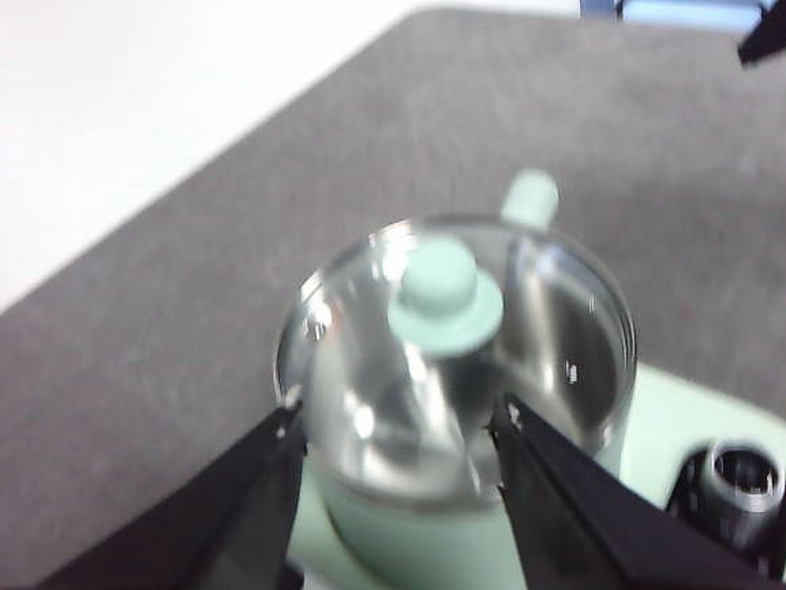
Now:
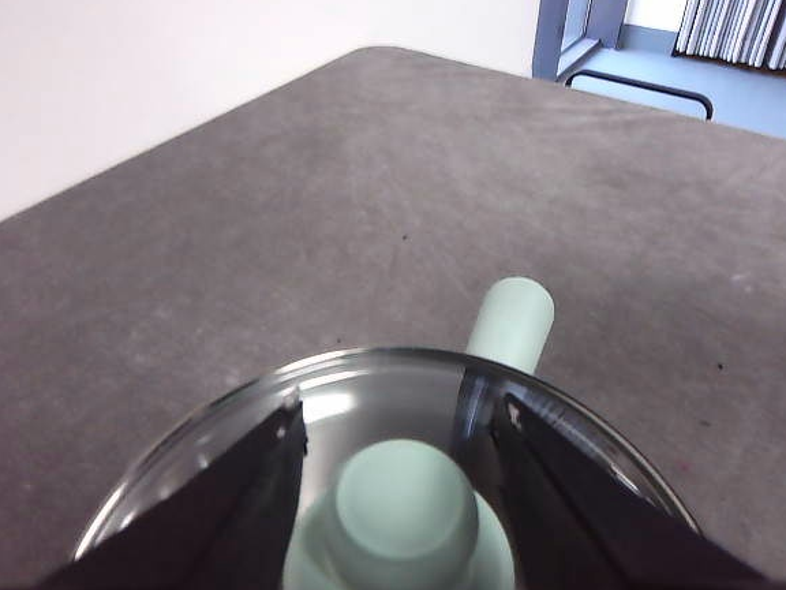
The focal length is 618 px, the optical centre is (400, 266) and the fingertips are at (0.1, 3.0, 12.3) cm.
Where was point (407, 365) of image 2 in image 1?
[448, 229]
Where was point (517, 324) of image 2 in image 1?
[530, 204]
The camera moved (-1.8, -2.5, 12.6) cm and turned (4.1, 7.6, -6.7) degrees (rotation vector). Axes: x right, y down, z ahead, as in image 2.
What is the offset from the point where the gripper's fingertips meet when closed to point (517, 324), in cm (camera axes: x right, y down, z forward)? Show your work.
Match in image 1: (530, 204)
Lens distortion: small
Corrected for the turn = (530, 204) rotated by (-4.1, -7.6, 6.7) degrees = (450, 260)
Parallax in x = 450 - 517 = -67 px
Pixels from centre = 450 - 400 = 50 px
Depth = (focal length * move right - pixels from centre * move ahead) / parallax = (618 * (-1.8) - 50 * 12.6) / (-67) = (-1112.4 - 630) / (-67) = -1742.4 / (-67) = 26.0 cm
Right of the camera = (x - centre x) * depth / focal length = (517 - 400) * 26.0 / 618 = 4.9 cm
Down from the camera = (y - centre y) * depth / focal length = (324 - 266) * 26.0 / 618 = 2.4 cm
From the fingertips = (right, down, depth) - fingertips = (4.9, 2.4, 26.0) - (0.1, 3.0, 12.3) = (4.8, -0.6, 13.7) cm
Between the fingers? no
